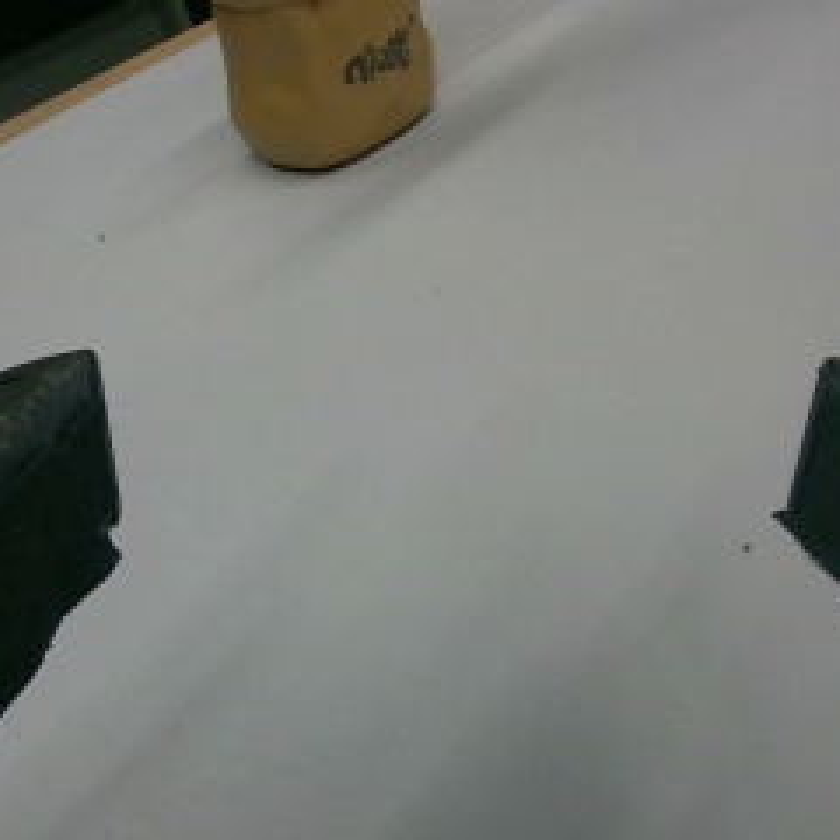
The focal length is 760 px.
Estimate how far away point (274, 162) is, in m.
0.301
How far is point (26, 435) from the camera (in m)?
0.080
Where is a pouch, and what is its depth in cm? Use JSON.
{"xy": [330, 85], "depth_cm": 27.1}
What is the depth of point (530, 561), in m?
0.155
